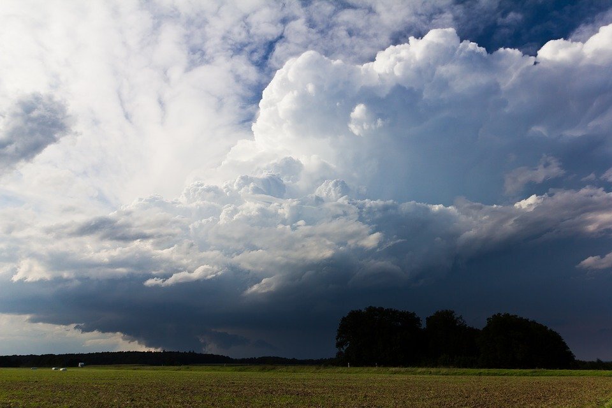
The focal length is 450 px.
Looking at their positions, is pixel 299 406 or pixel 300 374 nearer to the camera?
pixel 299 406

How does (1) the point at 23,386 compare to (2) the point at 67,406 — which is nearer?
(2) the point at 67,406

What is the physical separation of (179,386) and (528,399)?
103 feet

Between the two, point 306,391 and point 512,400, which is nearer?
point 512,400

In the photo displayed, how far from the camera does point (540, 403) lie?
29.8m

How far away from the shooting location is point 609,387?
42.2 m

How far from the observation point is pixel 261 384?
156 ft

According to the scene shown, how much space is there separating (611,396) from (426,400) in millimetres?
13947

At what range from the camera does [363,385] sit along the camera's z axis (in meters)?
46.6

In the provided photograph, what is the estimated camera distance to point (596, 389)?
40.7 metres

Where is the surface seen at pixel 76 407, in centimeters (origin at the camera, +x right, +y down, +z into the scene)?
(-1381, 1220, 2683)

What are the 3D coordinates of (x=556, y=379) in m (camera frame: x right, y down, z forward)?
(33.62, 23.60, 60.00)

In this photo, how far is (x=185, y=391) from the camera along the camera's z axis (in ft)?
125

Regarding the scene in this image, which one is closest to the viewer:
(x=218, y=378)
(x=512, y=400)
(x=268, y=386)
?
(x=512, y=400)

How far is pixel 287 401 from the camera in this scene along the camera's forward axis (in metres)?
30.8

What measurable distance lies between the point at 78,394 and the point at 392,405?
24.4 meters

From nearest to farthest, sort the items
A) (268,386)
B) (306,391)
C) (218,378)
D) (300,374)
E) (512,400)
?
(512,400) < (306,391) < (268,386) < (218,378) < (300,374)

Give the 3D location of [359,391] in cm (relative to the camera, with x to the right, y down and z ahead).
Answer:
(457, 1612, 3834)

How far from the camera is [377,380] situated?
186ft

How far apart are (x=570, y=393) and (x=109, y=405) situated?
35.3 m

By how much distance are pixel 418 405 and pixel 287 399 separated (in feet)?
30.5

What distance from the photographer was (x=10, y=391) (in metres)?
38.7

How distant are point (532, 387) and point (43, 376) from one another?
70.7 meters
